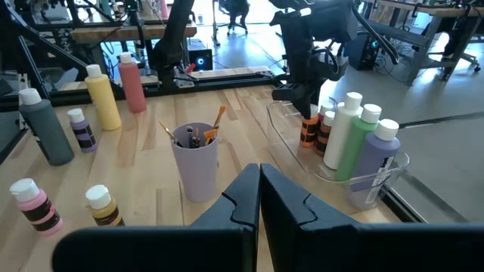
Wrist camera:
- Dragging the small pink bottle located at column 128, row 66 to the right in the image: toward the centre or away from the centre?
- Toward the centre.
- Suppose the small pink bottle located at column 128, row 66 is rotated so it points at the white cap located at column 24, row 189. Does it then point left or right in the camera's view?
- Left.
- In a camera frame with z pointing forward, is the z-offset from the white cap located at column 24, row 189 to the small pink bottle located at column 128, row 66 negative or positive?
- Positive.
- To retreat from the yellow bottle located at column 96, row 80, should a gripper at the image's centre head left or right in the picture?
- Right.
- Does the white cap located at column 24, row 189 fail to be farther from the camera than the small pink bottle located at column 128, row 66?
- Yes.
